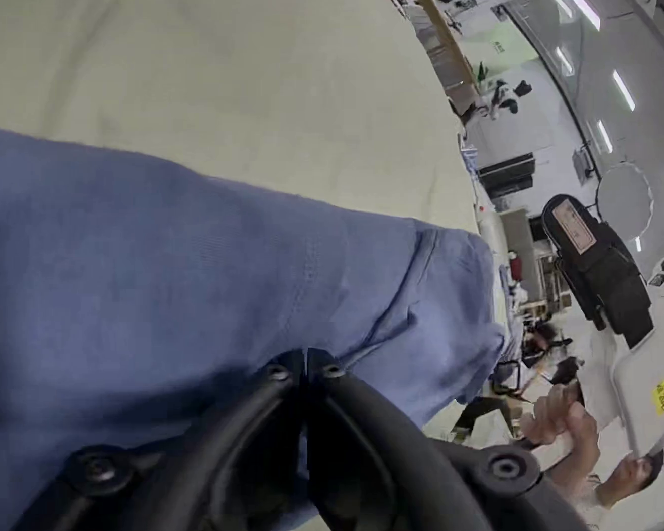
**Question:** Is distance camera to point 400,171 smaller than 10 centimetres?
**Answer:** No.

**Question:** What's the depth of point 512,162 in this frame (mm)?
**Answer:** 4485 millimetres.

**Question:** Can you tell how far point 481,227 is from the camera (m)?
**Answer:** 0.616 metres.

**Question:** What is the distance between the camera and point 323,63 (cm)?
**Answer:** 17.7 centimetres.

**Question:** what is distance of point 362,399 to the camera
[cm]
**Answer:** 8.6 centimetres.

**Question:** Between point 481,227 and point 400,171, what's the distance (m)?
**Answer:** 0.465 metres.

